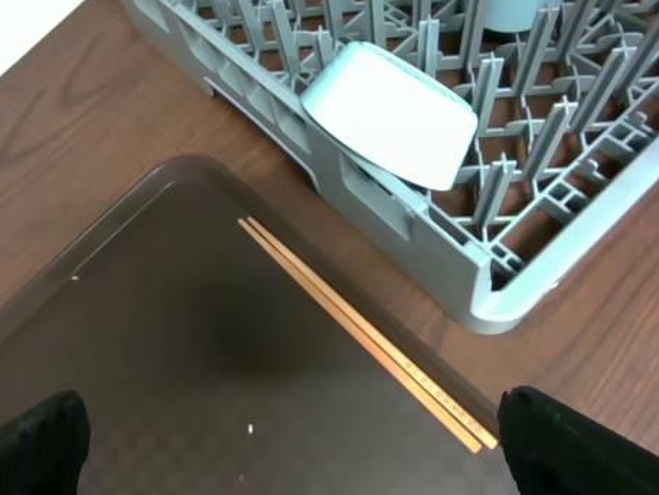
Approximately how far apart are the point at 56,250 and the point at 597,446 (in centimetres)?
43.8

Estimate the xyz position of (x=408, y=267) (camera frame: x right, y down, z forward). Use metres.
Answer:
(0.055, 0.014, 0.334)

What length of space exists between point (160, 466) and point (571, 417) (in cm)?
31.4

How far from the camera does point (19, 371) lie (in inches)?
14.19

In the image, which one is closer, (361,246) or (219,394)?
(219,394)

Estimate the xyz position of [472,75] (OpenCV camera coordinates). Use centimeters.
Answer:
(11.5, -13.9, 38.8)

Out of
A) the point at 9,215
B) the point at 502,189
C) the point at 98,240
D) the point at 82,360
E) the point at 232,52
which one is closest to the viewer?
the point at 502,189

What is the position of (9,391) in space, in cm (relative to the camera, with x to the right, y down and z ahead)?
(-25.7, 11.6, 35.5)

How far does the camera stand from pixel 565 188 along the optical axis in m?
0.34

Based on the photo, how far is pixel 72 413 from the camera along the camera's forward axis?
87mm

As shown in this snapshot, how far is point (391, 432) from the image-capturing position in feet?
1.01

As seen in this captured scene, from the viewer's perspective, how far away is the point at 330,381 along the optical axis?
0.33 meters

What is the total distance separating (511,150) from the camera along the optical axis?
37.3 centimetres

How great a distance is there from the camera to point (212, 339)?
34.9 cm

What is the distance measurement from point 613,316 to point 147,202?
1.202 feet

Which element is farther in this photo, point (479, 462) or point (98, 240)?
point (98, 240)

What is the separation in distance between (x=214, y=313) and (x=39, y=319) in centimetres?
15.6

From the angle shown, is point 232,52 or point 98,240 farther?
point 98,240

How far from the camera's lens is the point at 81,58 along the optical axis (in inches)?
19.23

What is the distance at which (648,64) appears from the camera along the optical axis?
0.35 metres

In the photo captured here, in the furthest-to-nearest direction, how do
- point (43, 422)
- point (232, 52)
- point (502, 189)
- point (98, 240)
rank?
1. point (98, 240)
2. point (232, 52)
3. point (502, 189)
4. point (43, 422)

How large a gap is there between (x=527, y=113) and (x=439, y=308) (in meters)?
0.16

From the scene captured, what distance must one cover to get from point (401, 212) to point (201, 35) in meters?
0.20
